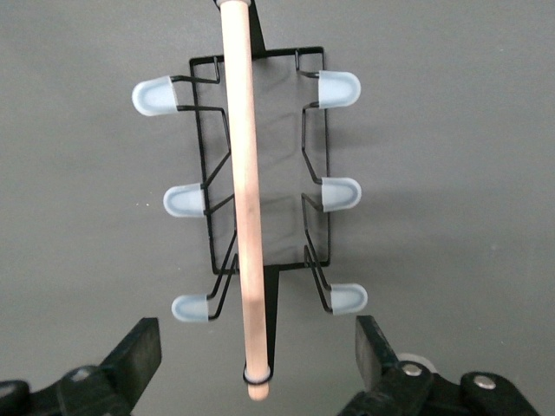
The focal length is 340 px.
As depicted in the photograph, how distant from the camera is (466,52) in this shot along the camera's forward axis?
1.066ft

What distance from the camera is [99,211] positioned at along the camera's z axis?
366 mm

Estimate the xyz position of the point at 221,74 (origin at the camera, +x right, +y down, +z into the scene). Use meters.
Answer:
(-0.058, -0.136, 0.331)

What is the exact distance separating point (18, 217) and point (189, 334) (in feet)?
0.757

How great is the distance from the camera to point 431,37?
322mm

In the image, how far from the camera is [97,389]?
0.097 meters

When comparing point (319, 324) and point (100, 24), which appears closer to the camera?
point (100, 24)

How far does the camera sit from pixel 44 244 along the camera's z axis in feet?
1.231

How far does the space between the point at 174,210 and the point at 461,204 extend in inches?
12.00

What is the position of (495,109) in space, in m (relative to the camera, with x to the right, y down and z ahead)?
(0.219, -0.104, 0.338)

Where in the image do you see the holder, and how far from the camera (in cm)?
(324, 156), 35.1 cm

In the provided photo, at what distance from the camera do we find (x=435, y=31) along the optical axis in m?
0.321

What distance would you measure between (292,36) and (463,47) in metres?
0.167

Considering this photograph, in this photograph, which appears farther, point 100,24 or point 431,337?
point 431,337

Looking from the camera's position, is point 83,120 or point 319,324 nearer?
point 83,120

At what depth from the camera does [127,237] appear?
1.225ft

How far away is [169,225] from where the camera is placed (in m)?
0.370

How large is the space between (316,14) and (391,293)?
30.7cm
